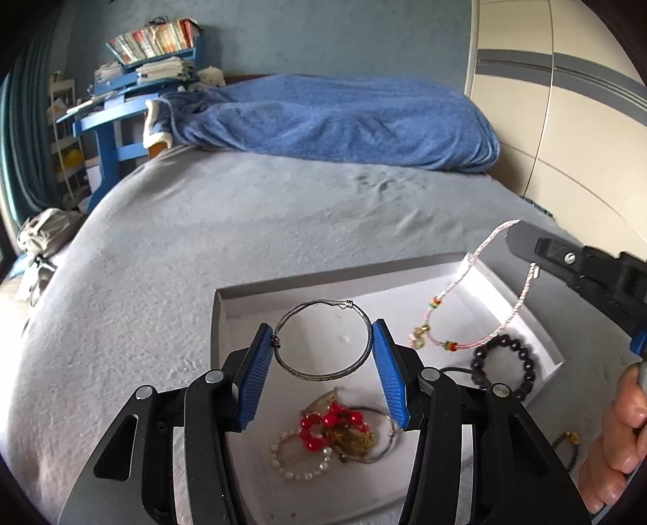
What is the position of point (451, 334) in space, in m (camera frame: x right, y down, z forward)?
(0.128, 0.067, 0.220)

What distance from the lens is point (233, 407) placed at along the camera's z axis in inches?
2.57

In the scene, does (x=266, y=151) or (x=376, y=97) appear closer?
(x=266, y=151)

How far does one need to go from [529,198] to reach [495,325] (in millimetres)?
1439

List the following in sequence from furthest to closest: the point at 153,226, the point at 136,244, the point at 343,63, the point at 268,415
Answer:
the point at 343,63, the point at 153,226, the point at 136,244, the point at 268,415

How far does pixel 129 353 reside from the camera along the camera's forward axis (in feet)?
0.54

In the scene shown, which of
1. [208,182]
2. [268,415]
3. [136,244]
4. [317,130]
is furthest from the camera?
[317,130]

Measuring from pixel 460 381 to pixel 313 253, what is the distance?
8.93 inches

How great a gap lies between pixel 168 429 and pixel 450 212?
568mm

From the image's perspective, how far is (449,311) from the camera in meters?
0.24

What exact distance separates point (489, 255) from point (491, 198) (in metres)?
0.43

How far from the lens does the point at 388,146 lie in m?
0.79

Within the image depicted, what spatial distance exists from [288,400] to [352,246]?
0.746ft

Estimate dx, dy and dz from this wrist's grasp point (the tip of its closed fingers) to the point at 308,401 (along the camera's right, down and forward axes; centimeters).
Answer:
(-1.1, 6.4, 3.3)

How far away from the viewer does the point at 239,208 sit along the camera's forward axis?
0.40m

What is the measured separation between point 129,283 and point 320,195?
36.5 cm

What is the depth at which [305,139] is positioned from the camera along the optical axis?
75.5 cm

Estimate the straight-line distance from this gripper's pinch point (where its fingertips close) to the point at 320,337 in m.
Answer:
0.09

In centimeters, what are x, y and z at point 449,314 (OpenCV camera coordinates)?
(13.5, 5.1, 24.0)

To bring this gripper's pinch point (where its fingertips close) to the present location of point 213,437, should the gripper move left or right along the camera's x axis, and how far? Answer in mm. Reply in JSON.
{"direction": "left", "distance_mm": 28}

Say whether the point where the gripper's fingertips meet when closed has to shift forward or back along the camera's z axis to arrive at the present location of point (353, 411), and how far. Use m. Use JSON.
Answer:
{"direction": "forward", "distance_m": 0.026}

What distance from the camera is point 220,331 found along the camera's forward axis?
0.18m

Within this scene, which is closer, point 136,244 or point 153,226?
point 136,244

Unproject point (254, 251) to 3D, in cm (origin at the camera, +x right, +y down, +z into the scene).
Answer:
(-8.8, -2.0, 31.1)

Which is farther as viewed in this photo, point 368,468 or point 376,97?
point 376,97

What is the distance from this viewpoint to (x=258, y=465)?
0.387ft

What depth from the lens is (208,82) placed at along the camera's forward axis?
1.04 metres
